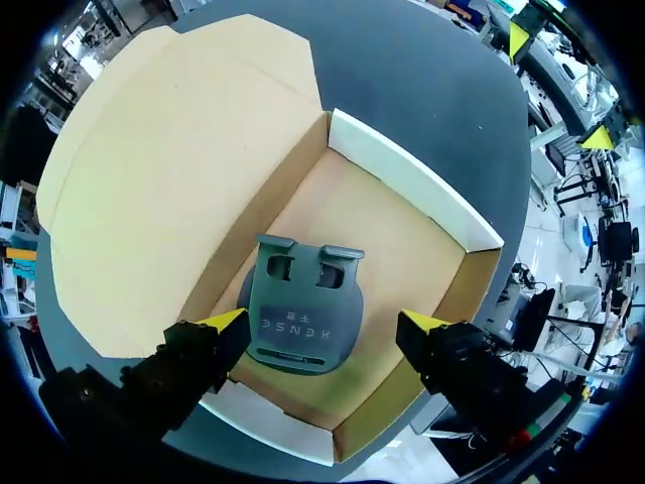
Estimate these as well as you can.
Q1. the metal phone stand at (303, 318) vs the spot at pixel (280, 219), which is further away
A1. the spot at pixel (280, 219)

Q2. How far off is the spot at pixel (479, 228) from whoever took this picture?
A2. approximately 106 mm

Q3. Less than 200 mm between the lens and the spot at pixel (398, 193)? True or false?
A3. true

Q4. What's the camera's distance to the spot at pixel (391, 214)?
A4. approximately 139 mm

